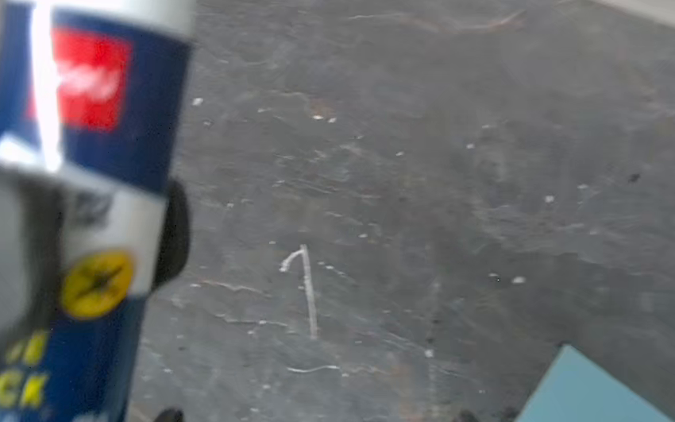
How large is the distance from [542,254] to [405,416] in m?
0.14

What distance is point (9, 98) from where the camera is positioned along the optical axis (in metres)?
0.07

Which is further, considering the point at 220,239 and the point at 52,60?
the point at 220,239

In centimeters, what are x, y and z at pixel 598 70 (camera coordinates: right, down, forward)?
(22.5, -11.6, 46.0)

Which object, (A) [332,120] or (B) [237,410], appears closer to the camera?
(B) [237,410]

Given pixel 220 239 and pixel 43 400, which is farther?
pixel 220 239

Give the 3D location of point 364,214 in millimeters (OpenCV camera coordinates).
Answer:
(19, 0, 423)

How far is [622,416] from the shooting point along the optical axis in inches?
12.73

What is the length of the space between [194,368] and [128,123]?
33.4cm

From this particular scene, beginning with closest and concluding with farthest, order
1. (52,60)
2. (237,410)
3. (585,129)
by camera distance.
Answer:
(52,60) → (237,410) → (585,129)

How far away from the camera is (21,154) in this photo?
69mm

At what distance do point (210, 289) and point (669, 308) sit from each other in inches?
12.11

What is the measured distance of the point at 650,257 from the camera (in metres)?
0.37

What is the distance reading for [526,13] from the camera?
1.685 feet

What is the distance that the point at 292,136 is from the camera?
0.48m

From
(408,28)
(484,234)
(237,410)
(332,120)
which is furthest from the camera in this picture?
(408,28)

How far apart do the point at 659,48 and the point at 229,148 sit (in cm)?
38.9

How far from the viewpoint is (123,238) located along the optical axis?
0.07 meters

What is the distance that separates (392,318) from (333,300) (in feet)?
0.14

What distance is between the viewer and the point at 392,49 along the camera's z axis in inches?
20.51

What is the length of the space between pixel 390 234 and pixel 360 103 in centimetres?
13.5

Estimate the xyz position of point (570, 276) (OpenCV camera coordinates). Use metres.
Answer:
(0.153, 0.038, 0.370)

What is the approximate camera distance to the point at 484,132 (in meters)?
0.45
